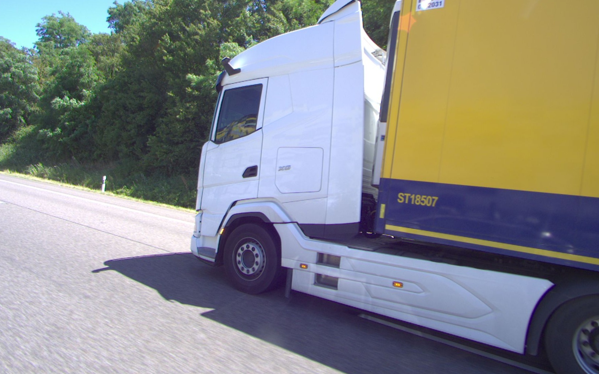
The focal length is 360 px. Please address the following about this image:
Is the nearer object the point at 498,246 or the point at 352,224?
the point at 498,246

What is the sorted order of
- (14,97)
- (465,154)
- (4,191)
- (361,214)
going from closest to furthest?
(465,154), (361,214), (4,191), (14,97)

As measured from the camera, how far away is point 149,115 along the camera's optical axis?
27.5 m

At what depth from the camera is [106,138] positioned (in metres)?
29.9

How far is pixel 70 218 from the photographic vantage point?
33.8 ft

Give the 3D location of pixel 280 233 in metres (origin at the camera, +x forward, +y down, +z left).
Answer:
(4.74, 0.60, 0.25)

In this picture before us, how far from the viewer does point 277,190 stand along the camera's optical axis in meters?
4.92

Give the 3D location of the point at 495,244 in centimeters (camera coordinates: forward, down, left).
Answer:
(340, 53, -188)

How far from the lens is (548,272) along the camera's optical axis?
4.61 metres

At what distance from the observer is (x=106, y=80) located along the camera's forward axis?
36.0m

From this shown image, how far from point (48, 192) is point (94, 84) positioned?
19149 mm

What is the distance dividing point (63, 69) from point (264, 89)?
38593 millimetres

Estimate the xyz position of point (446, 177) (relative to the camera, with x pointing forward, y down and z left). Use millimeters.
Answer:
(3981, -96, -1649)

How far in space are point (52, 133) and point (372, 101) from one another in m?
35.4

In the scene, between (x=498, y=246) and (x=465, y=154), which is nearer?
(x=498, y=246)

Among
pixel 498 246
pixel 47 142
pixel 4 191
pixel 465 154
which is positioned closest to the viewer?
pixel 498 246

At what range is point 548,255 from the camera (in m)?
3.16

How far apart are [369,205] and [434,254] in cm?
113

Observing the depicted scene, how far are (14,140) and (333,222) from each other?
171 ft

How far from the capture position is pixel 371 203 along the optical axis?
4.19 m

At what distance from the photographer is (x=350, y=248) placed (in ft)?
13.9

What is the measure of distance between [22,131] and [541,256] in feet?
172

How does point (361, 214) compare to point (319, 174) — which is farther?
point (319, 174)
